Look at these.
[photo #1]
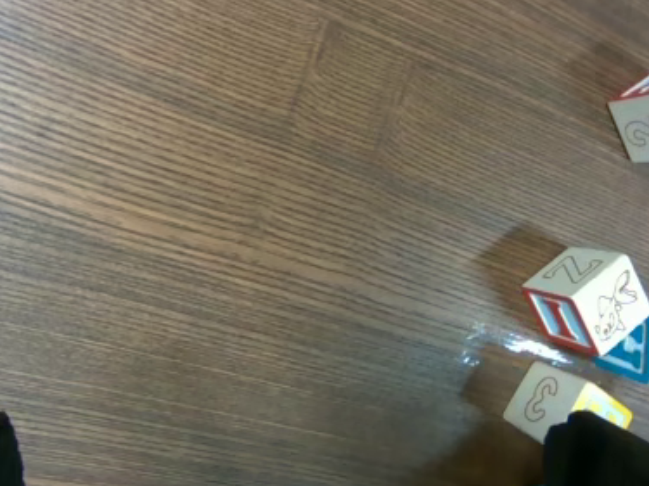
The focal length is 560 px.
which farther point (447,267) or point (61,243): point (447,267)
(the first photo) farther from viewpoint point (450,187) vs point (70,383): point (450,187)
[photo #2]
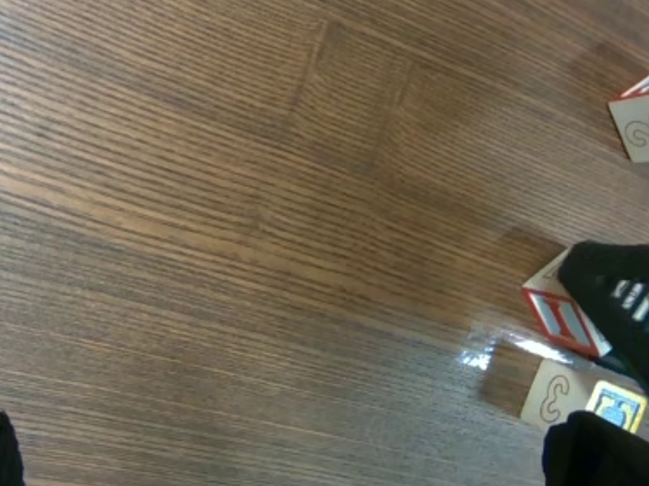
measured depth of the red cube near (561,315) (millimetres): 228
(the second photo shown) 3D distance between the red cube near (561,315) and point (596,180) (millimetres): 66
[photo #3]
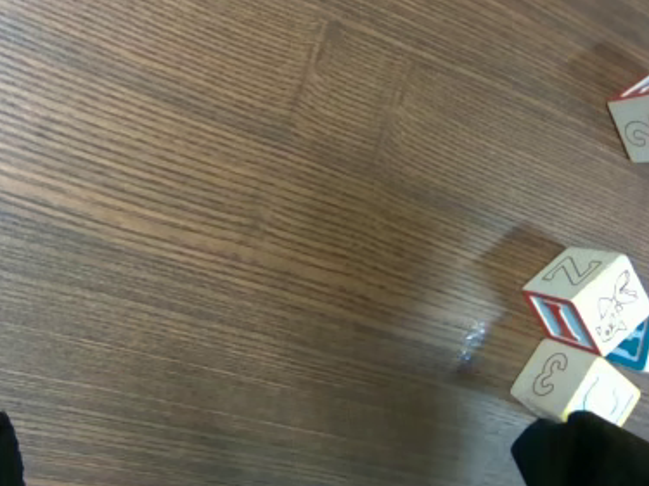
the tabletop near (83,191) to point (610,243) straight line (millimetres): 221
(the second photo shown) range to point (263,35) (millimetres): 196
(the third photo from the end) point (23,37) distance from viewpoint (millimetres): 170
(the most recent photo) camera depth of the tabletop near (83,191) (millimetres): 179
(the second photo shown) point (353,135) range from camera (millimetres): 211
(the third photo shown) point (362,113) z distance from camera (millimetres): 211
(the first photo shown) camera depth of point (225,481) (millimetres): 205
